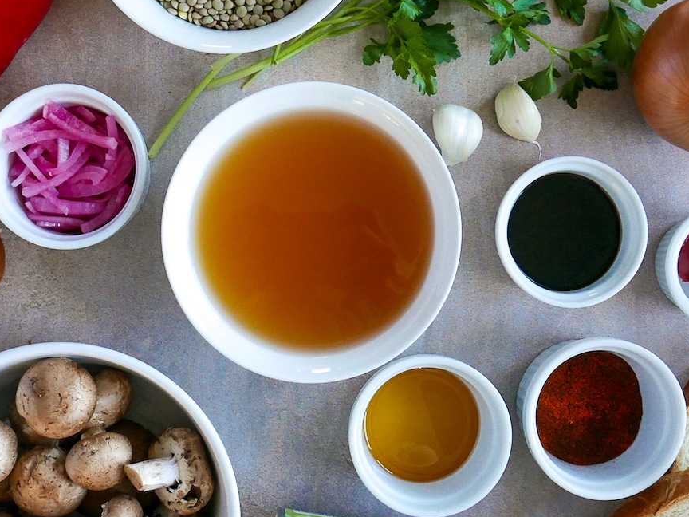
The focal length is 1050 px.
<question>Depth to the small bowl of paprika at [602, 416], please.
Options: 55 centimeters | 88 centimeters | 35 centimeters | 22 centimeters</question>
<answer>55 centimeters</answer>
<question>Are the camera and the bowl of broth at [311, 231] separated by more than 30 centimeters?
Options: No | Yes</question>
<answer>Yes</answer>
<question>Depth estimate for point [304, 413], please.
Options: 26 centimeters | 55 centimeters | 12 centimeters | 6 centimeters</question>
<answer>55 centimeters</answer>
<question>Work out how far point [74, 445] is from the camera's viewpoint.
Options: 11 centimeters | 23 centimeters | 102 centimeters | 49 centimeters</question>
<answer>49 centimeters</answer>
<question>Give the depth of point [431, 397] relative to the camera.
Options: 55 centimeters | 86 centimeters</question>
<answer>55 centimeters</answer>
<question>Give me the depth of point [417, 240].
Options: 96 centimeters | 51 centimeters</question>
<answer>51 centimeters</answer>
